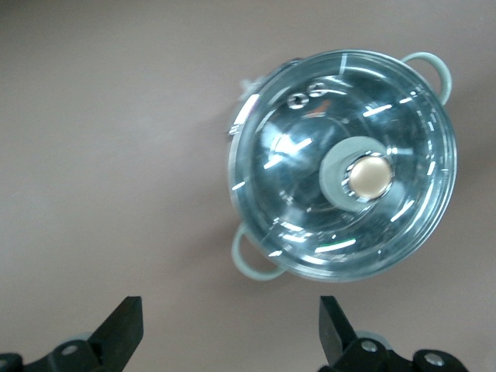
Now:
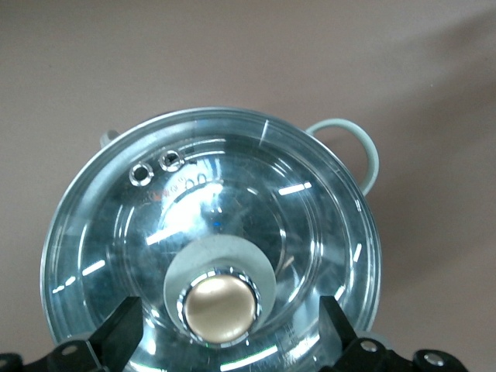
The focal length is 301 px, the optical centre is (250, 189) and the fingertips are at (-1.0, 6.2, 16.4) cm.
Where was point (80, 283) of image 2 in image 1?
[254, 180]
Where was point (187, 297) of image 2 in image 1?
[349, 174]
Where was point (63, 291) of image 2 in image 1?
[244, 185]
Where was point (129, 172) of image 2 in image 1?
[287, 100]
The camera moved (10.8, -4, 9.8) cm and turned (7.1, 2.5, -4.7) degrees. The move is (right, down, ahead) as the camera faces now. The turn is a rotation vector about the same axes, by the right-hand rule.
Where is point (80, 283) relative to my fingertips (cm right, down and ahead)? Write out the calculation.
Match in image 1: (254, 180)
Lens distortion: small
Without the rotation = (254, 180) rotated by (-7.1, -2.5, 4.7) degrees = (240, 217)
Parallax in x = 240 - 80 = 160 px
Pixels from centre = 240 - 250 = -10 px
Depth = (focal length * move right - pixels from centre * move ahead) / parallax = (301 * 10.8 - (-10) * 9.8) / 160 = (3250.8 - (-98)) / 160 = 3348.8 / 160 = 20.9 cm
Right of the camera = (x - centre x) * depth / focal length = (80 - 250) * 20.9 / 301 = -11.8 cm
Down from the camera = (y - centre y) * depth / focal length = (283 - 189) * 20.9 / 301 = 6.5 cm
From the fingertips = (right, down, depth) - fingertips = (-11.8, 6.5, 20.9) - (-1.0, 6.2, 16.4) = (-10.8, 0.3, 4.5) cm
Is that point where the fingertips would close? no
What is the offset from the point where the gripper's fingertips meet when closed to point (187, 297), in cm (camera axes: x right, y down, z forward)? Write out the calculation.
Match in image 1: (349, 174)
Lens distortion: small
Without the rotation = (349, 174) rotated by (-7.1, -2.5, 4.7) degrees = (334, 219)
Parallax in x = 334 - 187 = 147 px
Pixels from centre = 334 - 250 = 84 px
Depth = (focal length * move right - pixels from centre * move ahead) / parallax = (301 * 10.8 - 84 * 9.8) / 147 = (3250.8 - 823.2) / 147 = 2427.6 / 147 = 16.5 cm
Right of the camera = (x - centre x) * depth / focal length = (187 - 250) * 16.5 / 301 = -3.5 cm
Down from the camera = (y - centre y) * depth / focal length = (297 - 189) * 16.5 / 301 = 5.9 cm
From the fingertips = (right, down, depth) - fingertips = (-3.5, 5.9, 16.5) - (-1.0, 6.2, 16.4) = (-2.5, -0.3, 0.1) cm
Is that point where the fingertips would close? maybe
